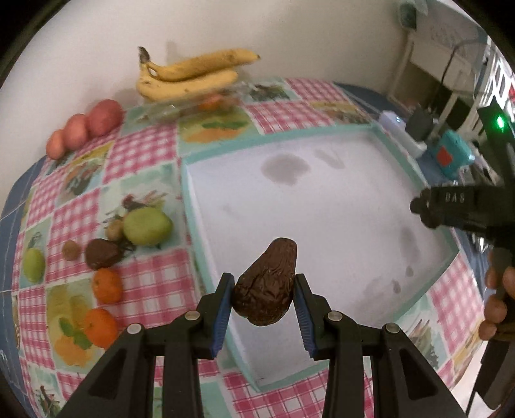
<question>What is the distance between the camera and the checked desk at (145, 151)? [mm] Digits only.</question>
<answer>228</answer>
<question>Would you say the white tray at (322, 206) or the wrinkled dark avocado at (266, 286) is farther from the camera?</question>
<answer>white tray</answer>
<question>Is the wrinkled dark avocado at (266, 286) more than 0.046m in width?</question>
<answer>no</answer>
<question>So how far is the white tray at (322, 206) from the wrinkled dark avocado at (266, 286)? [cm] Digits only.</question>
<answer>13.1</answer>
